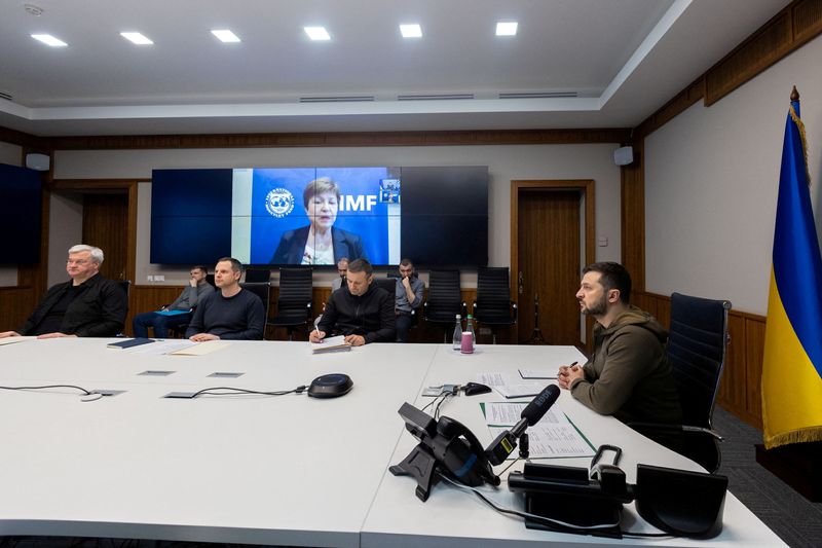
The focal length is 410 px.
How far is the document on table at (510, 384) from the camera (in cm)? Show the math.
Edge pixels: (479, 374), (555, 384)
Actual span ~ 30.6 cm
Span in pixels = sqrt((555 - 479)**2 + (384 - 374)**2) = 77 px
Distance from the camera = focal length * actual span / span in pixels = 410 * 30.6 / 77 = 162.9 cm
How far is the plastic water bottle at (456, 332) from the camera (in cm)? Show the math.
Edge pixels: (459, 314), (455, 349)
Actual span ~ 21.6 cm
Span in pixels = sqrt((459 - 455)**2 + (349 - 314)**2) = 35 px
Distance from the camera = focal length * actual span / span in pixels = 410 * 21.6 / 35 = 253.0 cm
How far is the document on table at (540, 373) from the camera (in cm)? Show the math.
Edge pixels: (519, 374), (557, 374)
Actual span ~ 17.3 cm
Span in pixels = 557 - 519 = 38 px
Distance from the camera = focal length * actual span / span in pixels = 410 * 17.3 / 38 = 186.7 cm
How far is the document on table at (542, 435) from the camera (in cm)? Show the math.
Edge pixels: (479, 403), (594, 453)
Actual span ~ 36.5 cm
Span in pixels = sqrt((594 - 479)**2 + (453 - 403)**2) = 125 px
Distance from the camera = focal length * actual span / span in pixels = 410 * 36.5 / 125 = 119.7 cm
